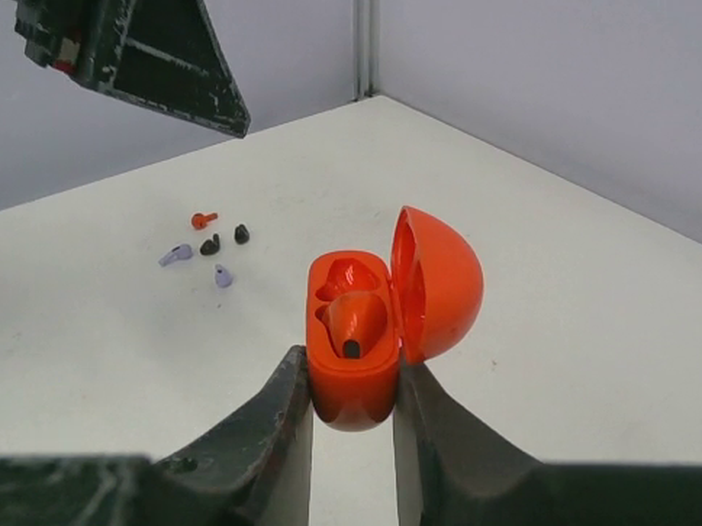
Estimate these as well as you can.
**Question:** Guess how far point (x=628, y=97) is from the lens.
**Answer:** I'd say 60.0 cm.

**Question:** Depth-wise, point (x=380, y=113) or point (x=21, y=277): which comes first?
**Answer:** Point (x=21, y=277) is closer.

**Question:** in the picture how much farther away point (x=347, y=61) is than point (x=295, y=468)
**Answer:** Close to 82.0 cm.

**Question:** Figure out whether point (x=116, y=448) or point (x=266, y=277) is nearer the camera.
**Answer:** Point (x=116, y=448) is in front.

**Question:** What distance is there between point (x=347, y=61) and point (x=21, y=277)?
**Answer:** They're about 59.5 cm apart.

